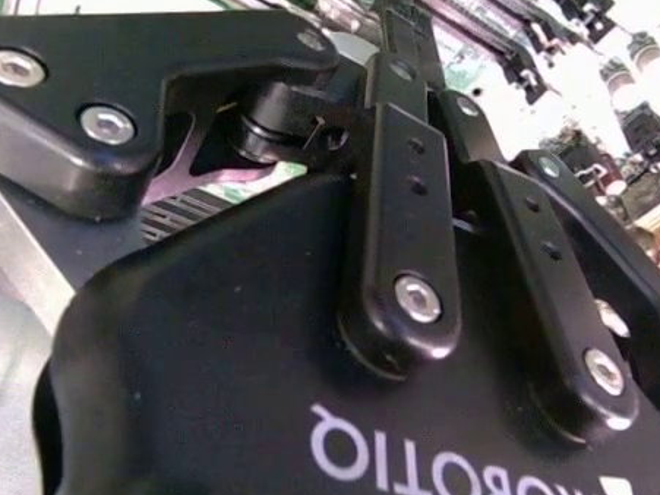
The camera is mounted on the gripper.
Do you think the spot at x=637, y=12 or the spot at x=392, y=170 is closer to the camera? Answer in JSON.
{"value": "spot at x=392, y=170"}

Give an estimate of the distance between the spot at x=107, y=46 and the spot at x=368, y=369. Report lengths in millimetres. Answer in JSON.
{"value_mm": 57}

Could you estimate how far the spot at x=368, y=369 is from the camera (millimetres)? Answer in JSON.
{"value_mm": 63}

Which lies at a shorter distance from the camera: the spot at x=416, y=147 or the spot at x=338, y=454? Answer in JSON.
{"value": "spot at x=338, y=454"}

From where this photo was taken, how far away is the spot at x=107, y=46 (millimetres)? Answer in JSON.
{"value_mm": 81}

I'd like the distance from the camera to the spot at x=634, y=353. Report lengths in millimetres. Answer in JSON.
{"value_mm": 94}

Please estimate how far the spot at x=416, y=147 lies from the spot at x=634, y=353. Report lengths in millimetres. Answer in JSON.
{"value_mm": 49}

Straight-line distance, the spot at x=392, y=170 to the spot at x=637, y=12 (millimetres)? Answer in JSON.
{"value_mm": 103}

